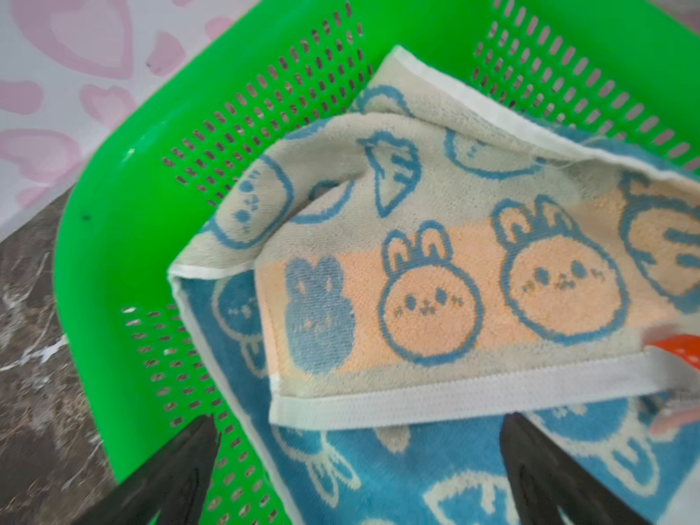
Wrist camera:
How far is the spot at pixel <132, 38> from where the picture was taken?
I'd estimate 25.4 cm.
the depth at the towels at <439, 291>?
Maybe 14.3 cm.
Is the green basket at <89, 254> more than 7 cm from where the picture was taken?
yes
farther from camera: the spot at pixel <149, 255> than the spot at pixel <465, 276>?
yes
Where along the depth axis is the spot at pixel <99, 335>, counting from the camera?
Estimated at 13.8 cm.
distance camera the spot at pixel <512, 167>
14.6 cm from the camera.
